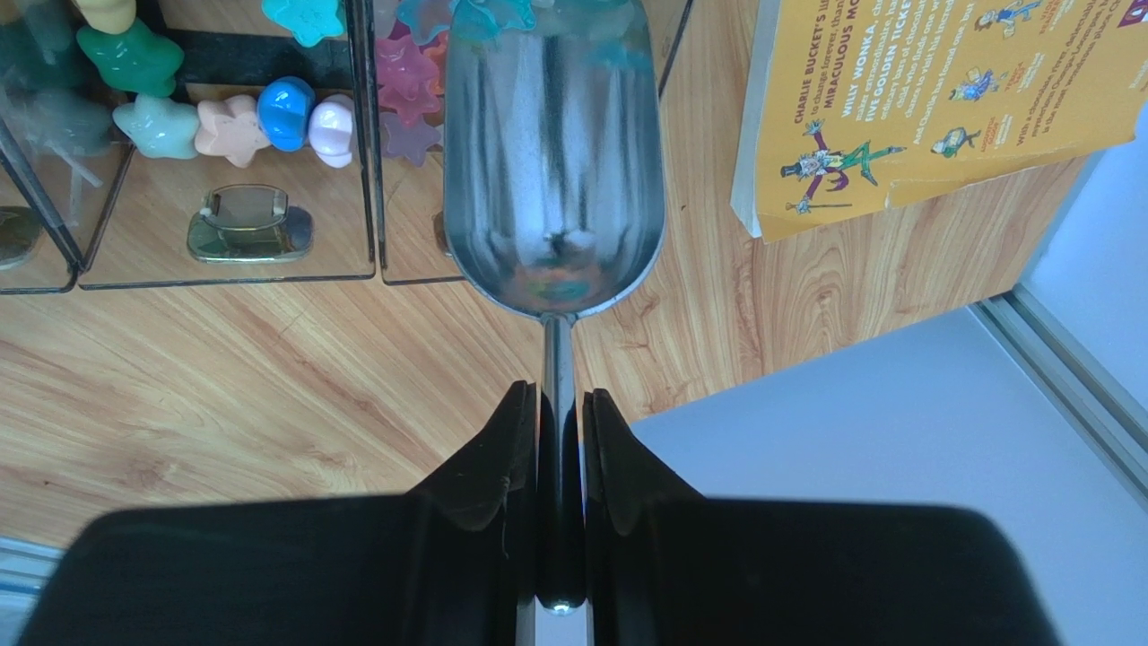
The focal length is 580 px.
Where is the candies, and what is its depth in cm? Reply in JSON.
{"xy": [286, 114], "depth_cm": 18.2}
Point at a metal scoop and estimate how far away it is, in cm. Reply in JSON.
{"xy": [553, 148], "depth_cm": 12.0}
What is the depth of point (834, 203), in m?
0.27
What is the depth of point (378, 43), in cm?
17.6
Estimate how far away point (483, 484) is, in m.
0.08
